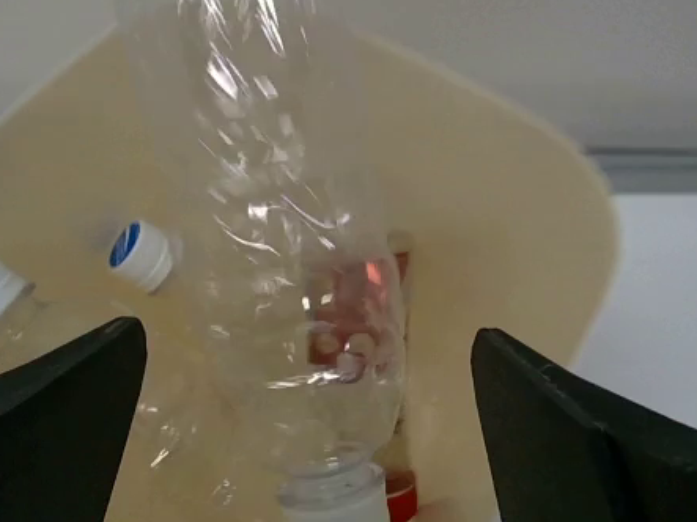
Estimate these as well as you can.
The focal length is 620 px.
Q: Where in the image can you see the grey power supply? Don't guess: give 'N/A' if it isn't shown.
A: N/A
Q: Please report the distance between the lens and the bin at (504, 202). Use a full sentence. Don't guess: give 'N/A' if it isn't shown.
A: Seen from the camera, the bin at (504, 202) lies at a depth of 242 mm.
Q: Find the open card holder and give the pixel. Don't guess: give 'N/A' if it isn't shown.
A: N/A
